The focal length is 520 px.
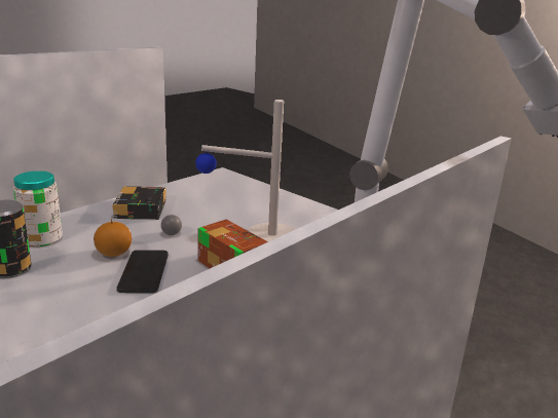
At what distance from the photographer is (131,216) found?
114.6cm

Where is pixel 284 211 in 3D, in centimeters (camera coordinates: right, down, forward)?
(1.2, 0.5, 123.1)

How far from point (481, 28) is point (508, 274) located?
2.328 metres

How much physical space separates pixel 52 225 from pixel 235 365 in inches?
25.71

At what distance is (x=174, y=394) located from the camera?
0.448 meters

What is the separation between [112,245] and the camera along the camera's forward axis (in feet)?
3.144

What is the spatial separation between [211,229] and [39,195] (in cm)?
32.7

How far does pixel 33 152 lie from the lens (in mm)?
1359

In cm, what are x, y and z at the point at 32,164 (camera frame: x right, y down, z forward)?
(-64.7, -11.6, 136.7)

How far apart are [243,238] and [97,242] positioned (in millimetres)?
272

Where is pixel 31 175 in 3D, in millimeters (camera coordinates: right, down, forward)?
(-473, -65, 996)

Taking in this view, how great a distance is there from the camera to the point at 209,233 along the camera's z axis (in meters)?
0.944

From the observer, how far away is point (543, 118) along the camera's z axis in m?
0.723

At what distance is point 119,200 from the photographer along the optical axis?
1152 millimetres

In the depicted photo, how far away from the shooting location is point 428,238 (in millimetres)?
783

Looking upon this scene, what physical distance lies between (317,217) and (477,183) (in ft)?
1.366

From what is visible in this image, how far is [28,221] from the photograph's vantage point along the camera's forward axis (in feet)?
3.232
